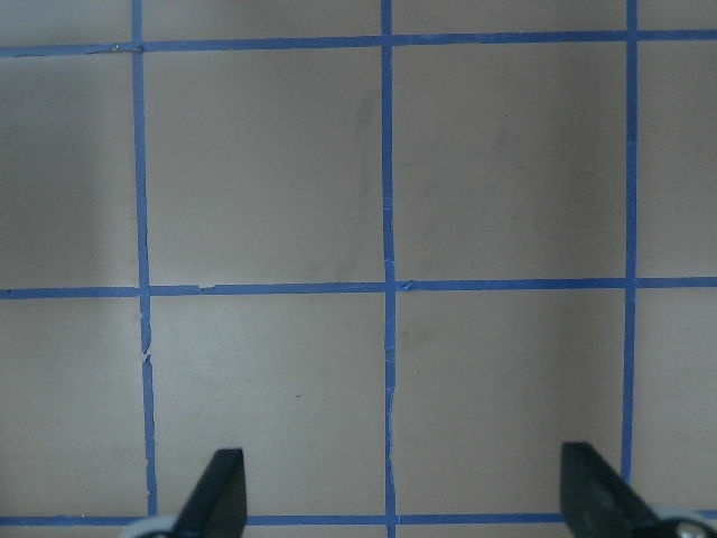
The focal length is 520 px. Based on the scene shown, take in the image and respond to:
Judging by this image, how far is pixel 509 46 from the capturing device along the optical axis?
49.2 cm

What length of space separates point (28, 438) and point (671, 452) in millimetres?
647

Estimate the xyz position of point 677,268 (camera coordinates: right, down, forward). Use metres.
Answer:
(0.309, -0.003, 0.505)

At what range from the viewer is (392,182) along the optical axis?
503 mm

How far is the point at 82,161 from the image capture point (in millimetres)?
505

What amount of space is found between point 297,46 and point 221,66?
0.247 ft

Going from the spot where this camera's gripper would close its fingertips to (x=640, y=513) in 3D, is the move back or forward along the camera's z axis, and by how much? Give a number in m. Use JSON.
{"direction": "back", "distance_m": 0.050}

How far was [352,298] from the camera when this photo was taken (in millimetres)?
511

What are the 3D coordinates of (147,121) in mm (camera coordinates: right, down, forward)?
(-205, -144, 501)

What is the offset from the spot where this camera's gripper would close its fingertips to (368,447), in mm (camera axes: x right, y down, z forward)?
(-4, 119, 360)

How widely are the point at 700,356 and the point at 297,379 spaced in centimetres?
39.9

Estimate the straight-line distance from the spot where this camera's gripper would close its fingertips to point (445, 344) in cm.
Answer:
36.0

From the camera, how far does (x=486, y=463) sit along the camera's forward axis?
20.47 inches

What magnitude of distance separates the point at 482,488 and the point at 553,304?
0.198 meters

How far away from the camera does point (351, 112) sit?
0.499m

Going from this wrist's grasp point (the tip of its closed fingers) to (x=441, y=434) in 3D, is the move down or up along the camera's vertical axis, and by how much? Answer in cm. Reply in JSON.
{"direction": "down", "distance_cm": 10.5}

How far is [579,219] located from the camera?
50.3cm

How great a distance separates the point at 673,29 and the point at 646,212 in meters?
0.174

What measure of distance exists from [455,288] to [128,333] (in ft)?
1.070

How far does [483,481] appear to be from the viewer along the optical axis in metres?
0.521

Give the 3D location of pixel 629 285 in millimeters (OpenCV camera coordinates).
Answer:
(262, 14, 507)

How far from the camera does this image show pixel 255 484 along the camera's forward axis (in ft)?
1.718
